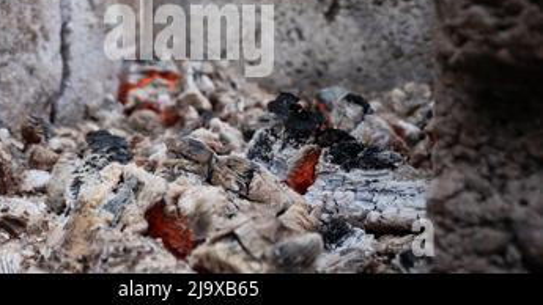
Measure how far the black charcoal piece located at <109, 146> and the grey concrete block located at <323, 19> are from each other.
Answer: 20.5 cm.
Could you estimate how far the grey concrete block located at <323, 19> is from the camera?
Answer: 66.4 cm.
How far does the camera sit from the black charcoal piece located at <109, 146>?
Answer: 50.4 cm.
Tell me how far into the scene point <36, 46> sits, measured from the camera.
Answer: 56.5 cm.
